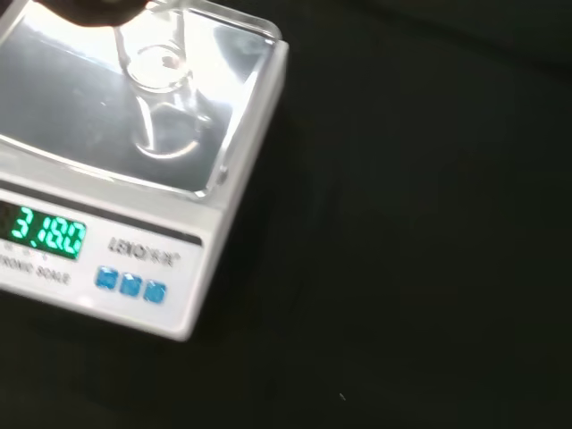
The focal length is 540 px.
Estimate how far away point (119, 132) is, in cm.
35.8
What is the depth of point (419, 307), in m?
0.407
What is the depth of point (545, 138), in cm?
48.9
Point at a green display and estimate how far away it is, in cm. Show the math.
Position in the image: (58, 236)
Opposite edges: (34, 247), (44, 213)
Size in pixels = √((44 − 34)² + (247 − 213)²) = 35 px
True size ≈ 2.3 cm
Distance = focal length × true size ÷ size in pixels = 540 × 2.3 ÷ 35 = 35.5 cm
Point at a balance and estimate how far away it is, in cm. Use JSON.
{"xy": [134, 124], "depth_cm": 36.3}
